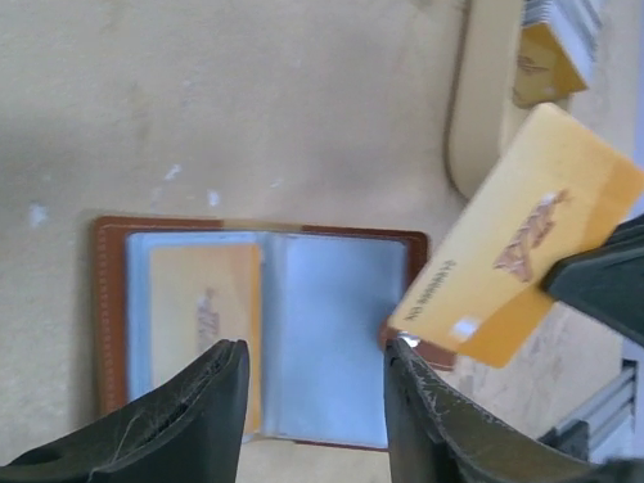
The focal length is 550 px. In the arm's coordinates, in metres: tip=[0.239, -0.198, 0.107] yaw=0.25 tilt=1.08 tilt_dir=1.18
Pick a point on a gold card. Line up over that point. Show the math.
Gold card: at (557, 195)
Where the gripper would land: (146, 316)
Error right in the image ≈ 0.070 m
Error up in the image ≈ 0.044 m
Image right, in the arm's axes = (cos(yaw), sin(yaw)) = (cos(0.25), sin(0.25)) = (0.969, 0.247)
Image up, in the arm's axes = (-sin(yaw), cos(yaw)) = (-0.247, 0.969)
Move = error right × image right + error up × image up = 0.070 × (0.969, 0.247) + 0.044 × (-0.247, 0.969) = (0.057, 0.060) m
Goal = tip + move = (0.239, -0.198) + (0.057, 0.060) = (0.296, -0.138) m
Length of the move = √(0.057² + 0.060²) = 0.083 m
Lined up before the move (within 0.02 m)? 0.083 ≥ 0.02, so no
